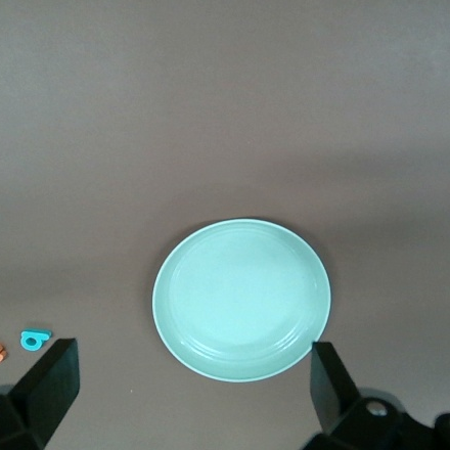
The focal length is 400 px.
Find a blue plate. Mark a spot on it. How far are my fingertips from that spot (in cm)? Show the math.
Where the fingertips would meet: at (198, 350), depth ~ 16.4 cm
Blue plate: at (243, 288), depth ~ 45.6 cm
Forward = object depth - fingertip depth = 45.6 - 16.4 = 29.2 cm
Right of the fingertips ~ 3.3 cm
Down from the fingertips ~ 3.5 cm
Straight-line distance = sqrt(forward**2 + right**2 + down**2) = sqrt(29.2**2 + 3.3**2 + 3.5**2) = 29.6 cm
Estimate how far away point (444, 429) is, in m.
0.095
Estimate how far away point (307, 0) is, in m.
0.389
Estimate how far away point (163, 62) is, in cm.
39.7
